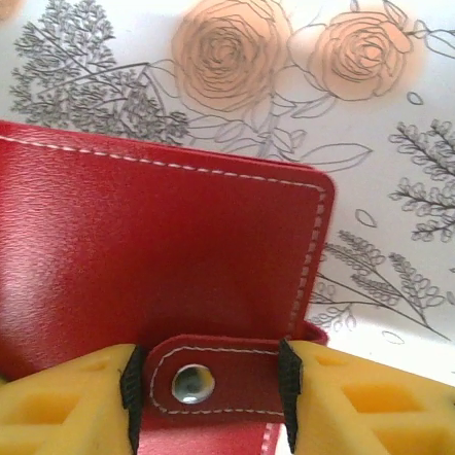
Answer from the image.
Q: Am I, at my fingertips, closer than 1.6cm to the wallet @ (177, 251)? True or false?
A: false
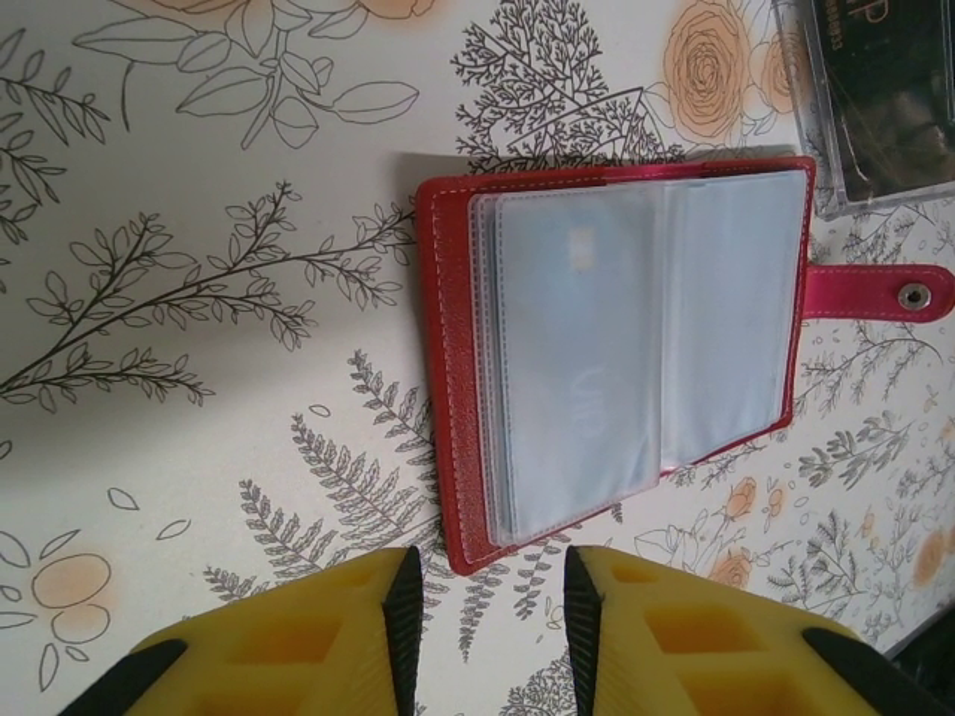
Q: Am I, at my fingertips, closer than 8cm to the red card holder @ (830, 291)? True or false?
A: false
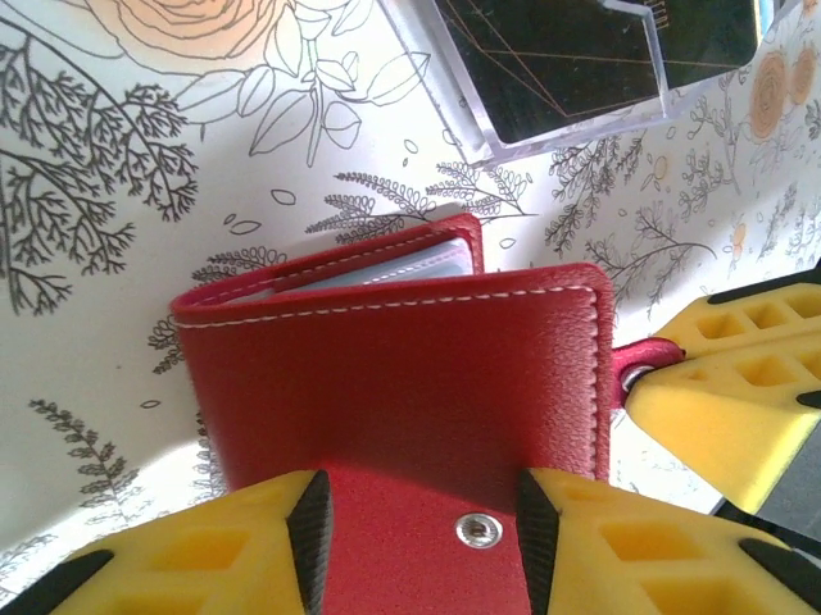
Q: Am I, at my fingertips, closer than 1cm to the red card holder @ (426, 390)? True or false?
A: false
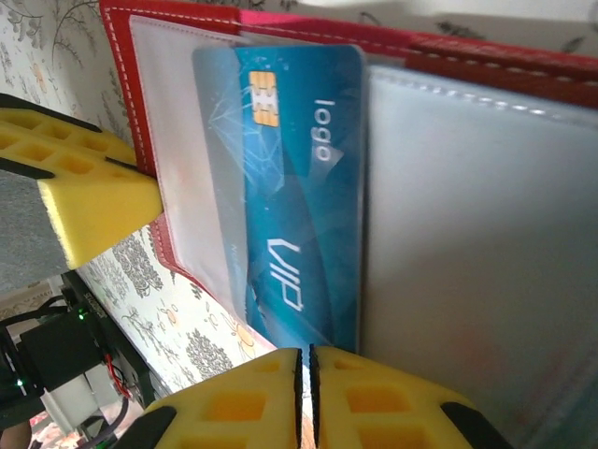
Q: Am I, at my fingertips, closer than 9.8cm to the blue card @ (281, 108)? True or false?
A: true
